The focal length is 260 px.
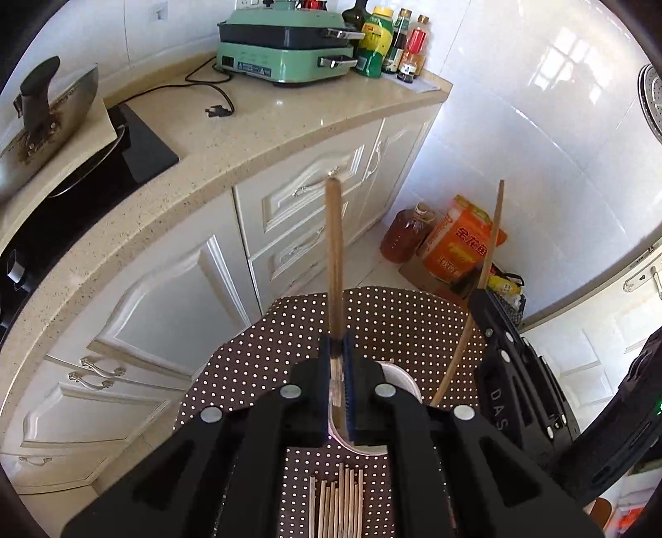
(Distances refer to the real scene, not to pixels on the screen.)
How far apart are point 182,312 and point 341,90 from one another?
1.901 feet

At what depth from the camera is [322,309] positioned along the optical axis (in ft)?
1.037

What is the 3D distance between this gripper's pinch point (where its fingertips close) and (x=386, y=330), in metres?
0.202

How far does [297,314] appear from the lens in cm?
30.8

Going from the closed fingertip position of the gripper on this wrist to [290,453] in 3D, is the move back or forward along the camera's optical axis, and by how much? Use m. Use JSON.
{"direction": "forward", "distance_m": 0.100}

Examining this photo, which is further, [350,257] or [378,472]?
[350,257]

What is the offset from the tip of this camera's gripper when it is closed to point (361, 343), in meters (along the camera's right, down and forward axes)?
(0.036, 0.047, 0.175)

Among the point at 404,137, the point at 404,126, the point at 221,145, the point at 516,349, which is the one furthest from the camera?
the point at 404,137

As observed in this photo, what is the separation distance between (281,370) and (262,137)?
1.060 feet

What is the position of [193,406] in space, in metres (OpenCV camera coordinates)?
(-0.159, 0.148, 0.232)

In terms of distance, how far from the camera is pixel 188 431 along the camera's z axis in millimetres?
51

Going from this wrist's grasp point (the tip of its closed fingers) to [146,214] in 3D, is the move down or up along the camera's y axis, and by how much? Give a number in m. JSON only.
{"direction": "up", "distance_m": 0.108}

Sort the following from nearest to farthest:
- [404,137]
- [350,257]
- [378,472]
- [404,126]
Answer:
[378,472], [404,126], [404,137], [350,257]

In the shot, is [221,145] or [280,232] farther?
[280,232]

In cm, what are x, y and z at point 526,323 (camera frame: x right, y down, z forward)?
(92.0, 22.1, 93.6)

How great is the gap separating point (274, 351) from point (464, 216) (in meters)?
0.891

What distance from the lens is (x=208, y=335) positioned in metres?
0.592

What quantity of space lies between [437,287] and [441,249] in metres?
0.178

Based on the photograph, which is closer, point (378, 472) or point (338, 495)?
point (338, 495)

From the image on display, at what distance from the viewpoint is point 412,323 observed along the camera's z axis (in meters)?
0.327

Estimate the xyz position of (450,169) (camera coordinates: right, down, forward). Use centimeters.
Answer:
(45.0, -41.1, 83.6)

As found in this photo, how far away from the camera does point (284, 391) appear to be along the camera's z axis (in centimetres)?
7.6

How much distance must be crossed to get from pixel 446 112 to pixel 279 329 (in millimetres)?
884

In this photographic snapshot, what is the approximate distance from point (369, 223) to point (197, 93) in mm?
872

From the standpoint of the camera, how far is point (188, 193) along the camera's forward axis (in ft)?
0.858

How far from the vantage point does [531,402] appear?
77 millimetres

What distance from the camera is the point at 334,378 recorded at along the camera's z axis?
12.6 cm
